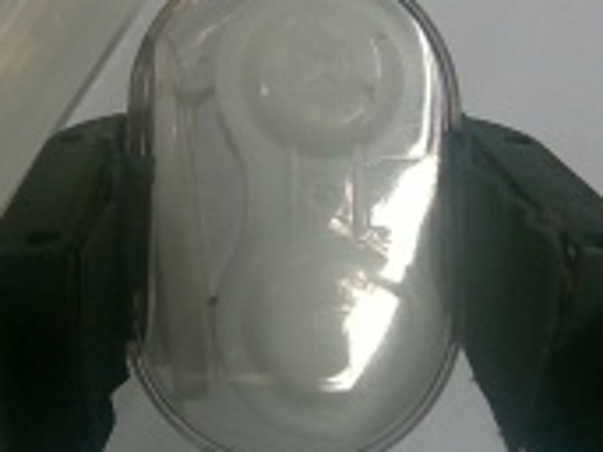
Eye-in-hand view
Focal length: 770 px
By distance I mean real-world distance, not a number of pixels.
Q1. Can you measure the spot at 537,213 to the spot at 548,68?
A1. ~0.158 m

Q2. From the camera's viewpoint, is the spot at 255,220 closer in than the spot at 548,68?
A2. yes

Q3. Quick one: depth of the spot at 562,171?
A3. ~0.092 m

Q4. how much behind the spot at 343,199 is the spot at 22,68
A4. ~0.137 m

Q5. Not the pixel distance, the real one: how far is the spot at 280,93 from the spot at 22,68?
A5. ~0.166 m

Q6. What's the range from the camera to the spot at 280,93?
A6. ~0.095 m

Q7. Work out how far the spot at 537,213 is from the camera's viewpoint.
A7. ~0.084 m

